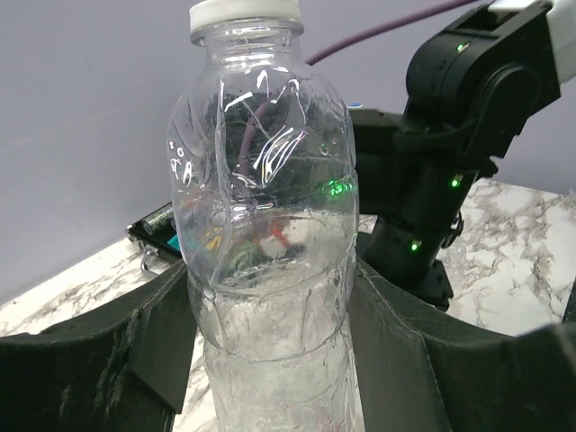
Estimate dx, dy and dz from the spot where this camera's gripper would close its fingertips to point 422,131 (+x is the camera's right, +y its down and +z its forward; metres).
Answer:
(0.090, -0.075, 0.073)

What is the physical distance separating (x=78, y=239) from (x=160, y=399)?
676 millimetres

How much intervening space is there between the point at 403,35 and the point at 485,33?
2.116 ft

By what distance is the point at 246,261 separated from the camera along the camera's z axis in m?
0.09

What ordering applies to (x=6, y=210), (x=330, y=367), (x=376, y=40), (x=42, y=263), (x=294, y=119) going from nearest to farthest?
(x=294, y=119), (x=330, y=367), (x=6, y=210), (x=42, y=263), (x=376, y=40)

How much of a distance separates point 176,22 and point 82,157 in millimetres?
314

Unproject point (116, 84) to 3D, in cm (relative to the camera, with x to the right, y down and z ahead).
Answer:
(-31.4, -24.6, 63.0)

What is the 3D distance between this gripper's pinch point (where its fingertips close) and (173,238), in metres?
0.52

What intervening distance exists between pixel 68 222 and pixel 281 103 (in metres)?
0.69

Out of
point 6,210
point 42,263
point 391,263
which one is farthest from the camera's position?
point 42,263

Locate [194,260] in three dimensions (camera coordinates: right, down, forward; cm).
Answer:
(-2.7, 1.2, 10.1)

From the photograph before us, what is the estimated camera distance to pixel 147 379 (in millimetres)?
88

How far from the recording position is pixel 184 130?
0.318 feet

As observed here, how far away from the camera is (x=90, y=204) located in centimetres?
66.1

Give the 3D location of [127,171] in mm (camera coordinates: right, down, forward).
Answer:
(-323, -97, 695)

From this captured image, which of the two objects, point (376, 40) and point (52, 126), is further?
point (376, 40)

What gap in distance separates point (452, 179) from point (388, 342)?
0.18 m

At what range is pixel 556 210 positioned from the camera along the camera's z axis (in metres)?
0.62

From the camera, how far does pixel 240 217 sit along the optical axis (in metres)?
0.09

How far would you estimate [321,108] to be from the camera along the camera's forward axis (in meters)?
0.10

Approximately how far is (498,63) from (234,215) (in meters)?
0.19

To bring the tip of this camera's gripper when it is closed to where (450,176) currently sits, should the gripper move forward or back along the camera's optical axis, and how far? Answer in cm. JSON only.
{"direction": "forward", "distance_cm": 8.3}

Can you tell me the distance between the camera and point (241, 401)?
4.44 inches

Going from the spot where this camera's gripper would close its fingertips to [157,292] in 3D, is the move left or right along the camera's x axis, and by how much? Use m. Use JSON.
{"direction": "left", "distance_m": 0.032}

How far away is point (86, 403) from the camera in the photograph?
0.06 metres

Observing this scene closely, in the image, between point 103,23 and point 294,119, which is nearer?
point 294,119

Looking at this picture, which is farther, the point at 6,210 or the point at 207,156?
the point at 6,210
